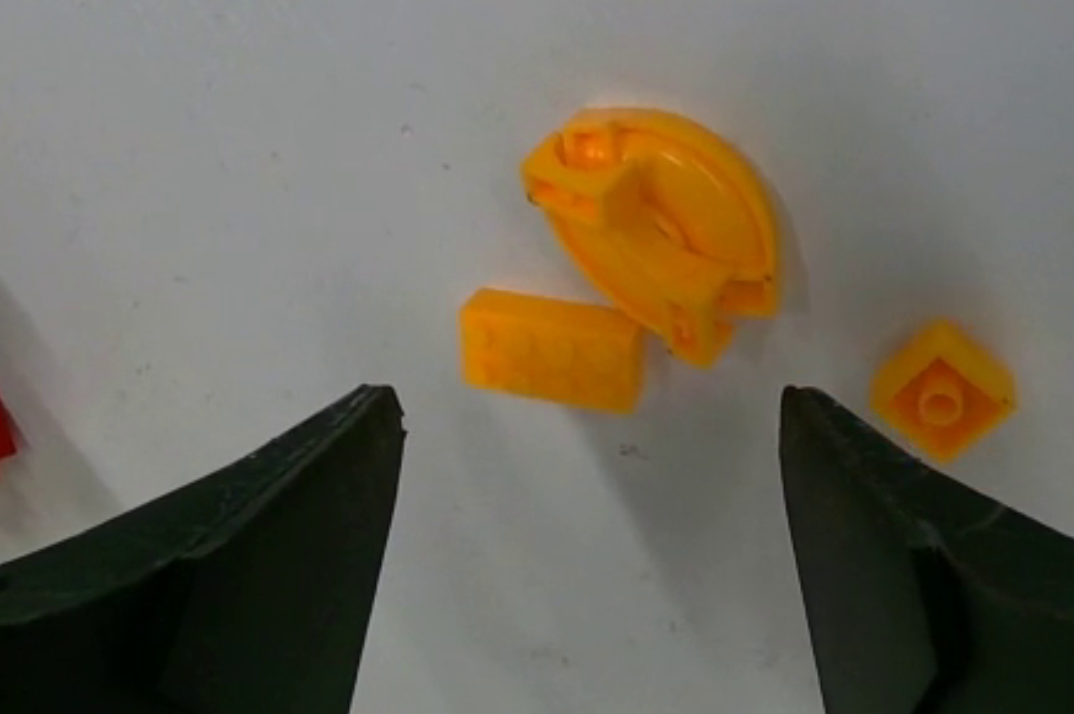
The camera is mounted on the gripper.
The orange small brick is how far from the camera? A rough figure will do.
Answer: approx. 17 cm
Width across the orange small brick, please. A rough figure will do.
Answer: approx. 2 cm
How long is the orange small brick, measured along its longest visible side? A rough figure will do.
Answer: approx. 3 cm
